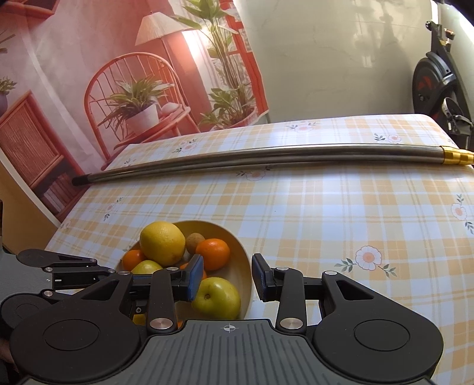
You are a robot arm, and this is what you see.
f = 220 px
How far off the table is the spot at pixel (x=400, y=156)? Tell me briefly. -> The spot at pixel (x=400, y=156) is 17 mm above the table.
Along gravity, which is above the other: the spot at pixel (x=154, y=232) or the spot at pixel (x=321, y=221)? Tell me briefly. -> The one that's higher is the spot at pixel (x=154, y=232).
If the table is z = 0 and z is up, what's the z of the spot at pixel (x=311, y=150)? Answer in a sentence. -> Measured up from the table, the spot at pixel (x=311, y=150) is at 24 mm.
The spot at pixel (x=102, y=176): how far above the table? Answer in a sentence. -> Relative to the table, the height of the spot at pixel (x=102, y=176) is 19 mm.
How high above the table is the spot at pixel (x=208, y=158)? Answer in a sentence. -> Relative to the table, the height of the spot at pixel (x=208, y=158) is 24 mm.
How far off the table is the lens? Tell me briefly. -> The camera is 215 mm above the table.
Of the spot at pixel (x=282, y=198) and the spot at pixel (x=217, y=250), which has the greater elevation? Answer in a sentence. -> Of the spot at pixel (x=282, y=198) and the spot at pixel (x=217, y=250), the spot at pixel (x=217, y=250) is higher.
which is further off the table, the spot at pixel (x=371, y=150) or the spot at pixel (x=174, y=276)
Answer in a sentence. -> Of the spot at pixel (x=371, y=150) and the spot at pixel (x=174, y=276), the spot at pixel (x=174, y=276) is higher.
